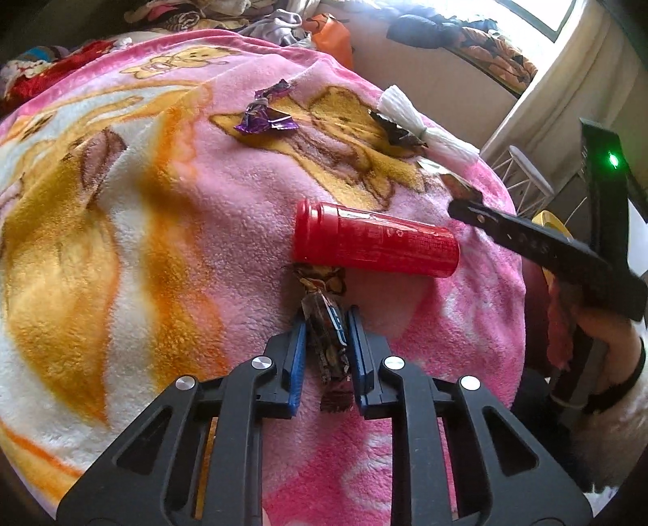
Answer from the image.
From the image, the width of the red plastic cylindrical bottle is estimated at 3 cm.
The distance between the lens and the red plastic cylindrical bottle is 11 cm.
